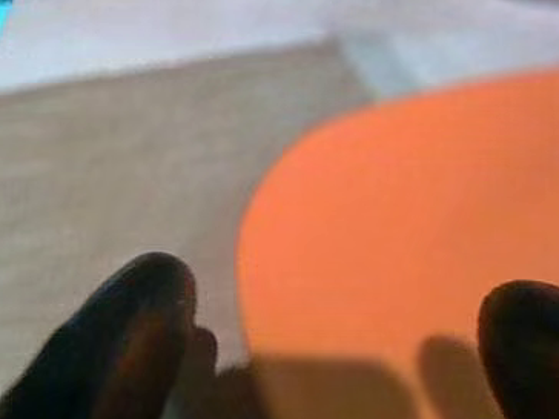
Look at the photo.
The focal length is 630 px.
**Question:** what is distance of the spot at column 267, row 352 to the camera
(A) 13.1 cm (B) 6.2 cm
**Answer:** A

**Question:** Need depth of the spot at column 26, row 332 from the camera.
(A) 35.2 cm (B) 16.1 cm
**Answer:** B

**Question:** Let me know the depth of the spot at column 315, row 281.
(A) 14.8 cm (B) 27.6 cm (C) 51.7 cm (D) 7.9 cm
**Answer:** A

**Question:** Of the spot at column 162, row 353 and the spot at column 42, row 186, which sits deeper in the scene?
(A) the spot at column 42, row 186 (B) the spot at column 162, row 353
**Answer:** A

